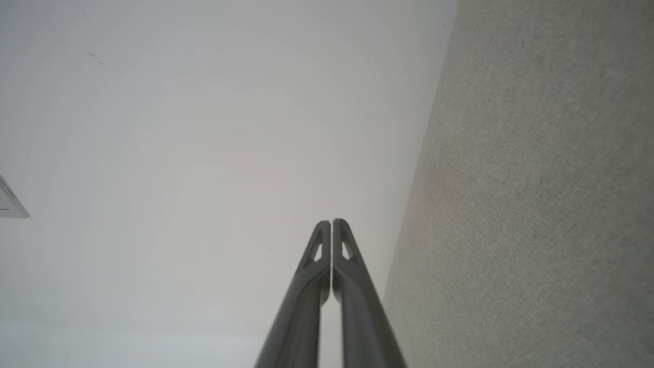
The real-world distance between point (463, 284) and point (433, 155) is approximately 16.3 cm.
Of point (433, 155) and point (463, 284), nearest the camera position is point (463, 284).
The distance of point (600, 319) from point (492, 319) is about 8.6 cm.
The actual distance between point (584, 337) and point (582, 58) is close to 15.2 cm.
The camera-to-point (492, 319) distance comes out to 19.6 cm.
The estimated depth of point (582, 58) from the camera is 13.2 cm.
